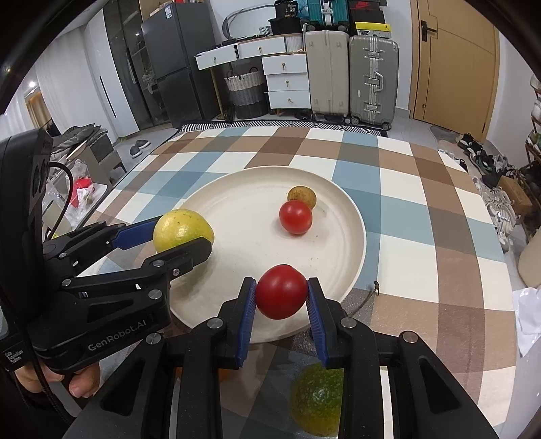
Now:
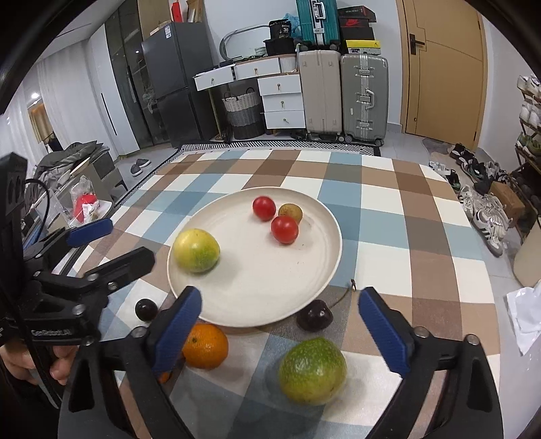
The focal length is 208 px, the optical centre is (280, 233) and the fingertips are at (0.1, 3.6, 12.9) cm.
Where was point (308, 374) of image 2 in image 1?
[329, 409]
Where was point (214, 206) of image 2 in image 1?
[212, 187]
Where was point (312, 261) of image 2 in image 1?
[329, 256]
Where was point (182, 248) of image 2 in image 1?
[164, 234]
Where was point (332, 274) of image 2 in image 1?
[356, 277]
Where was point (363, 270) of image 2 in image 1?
[386, 269]
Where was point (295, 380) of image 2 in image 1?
[312, 415]
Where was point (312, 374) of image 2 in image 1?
[334, 410]
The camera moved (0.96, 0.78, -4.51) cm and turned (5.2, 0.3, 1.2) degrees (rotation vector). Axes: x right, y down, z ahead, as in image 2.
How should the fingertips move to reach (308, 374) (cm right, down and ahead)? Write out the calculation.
Same point in image 1: (329, 409)
Lens distortion: too large to triangulate
Estimated depth ≈ 11.8 cm
Right of the camera ≈ 1.9 cm
Down from the camera ≈ 9.6 cm
From the fingertips = (right, down, depth) - fingertips = (1.9, 9.6, 11.8) - (0.1, 3.6, 12.9) = (1.8, 6.0, -1.1) cm
Would closing now pinch that exact spot? no
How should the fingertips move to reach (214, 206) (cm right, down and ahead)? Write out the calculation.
Same point in image 1: (212, 187)
Lens distortion: small
Corrected for the turn = (212, 187) rotated by (-5.2, -0.3, -1.2) degrees = (211, 208)
Parallax in x = 211 - 214 = -3 px, too small to triangulate
Estimated depth ≈ 30.7 cm
Right of the camera ≈ -10.2 cm
Down from the camera ≈ -4.2 cm
From the fingertips = (right, down, depth) - fingertips = (-10.2, -4.2, 30.7) - (0.1, 3.6, 12.9) = (-10.3, -7.8, 17.8) cm
Would closing now pinch that exact spot? no
